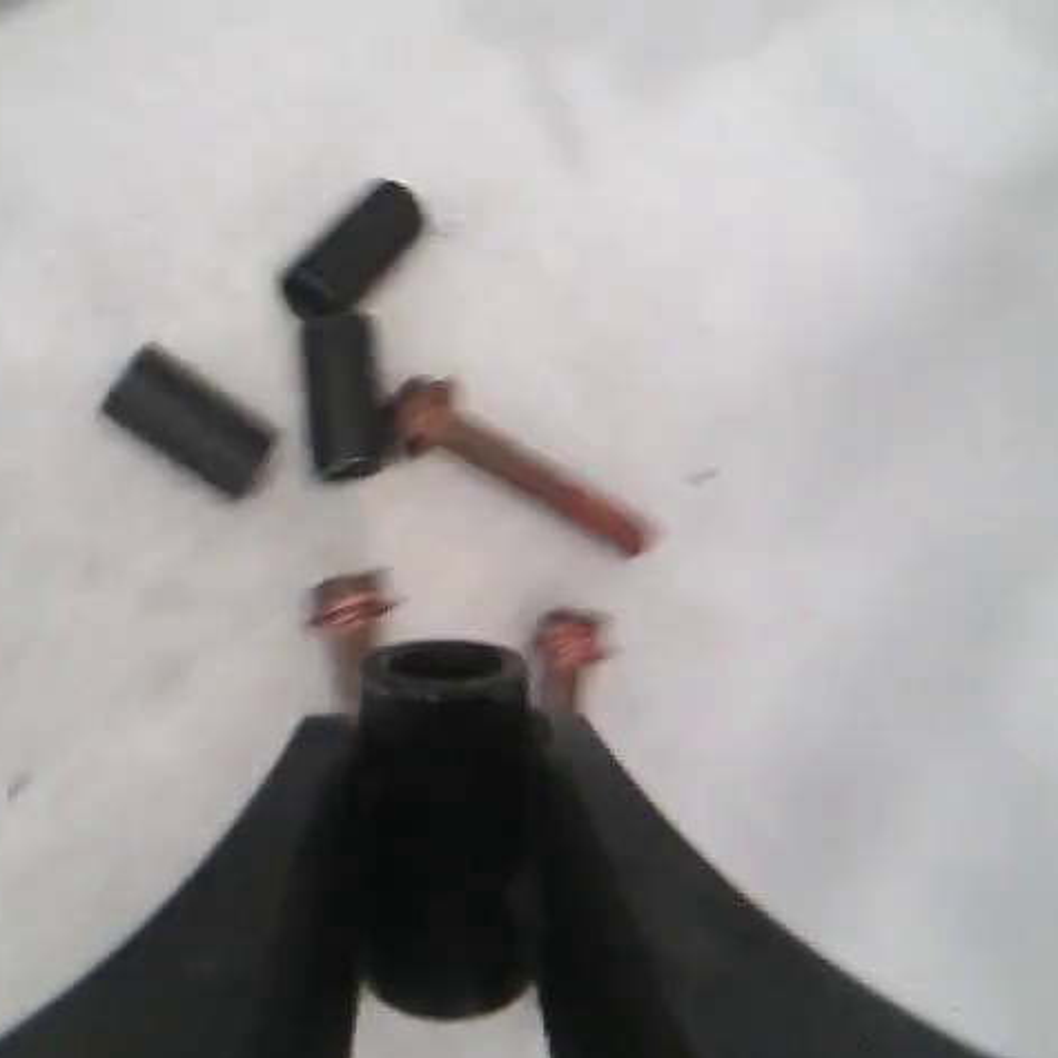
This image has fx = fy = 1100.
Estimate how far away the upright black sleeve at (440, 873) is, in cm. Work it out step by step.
Actual span ~ 3.6 cm
Opposite edges: (436, 1019), (447, 643)
Span in pixels = sqrt((447 - 436)**2 + (1019 - 643)**2) = 376 px
Distance = focal length * actual span / span in pixels = 1100 * 3.6 / 376 = 10.5 cm
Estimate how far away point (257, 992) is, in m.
0.068
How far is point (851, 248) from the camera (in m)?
0.423
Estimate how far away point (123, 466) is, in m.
0.284
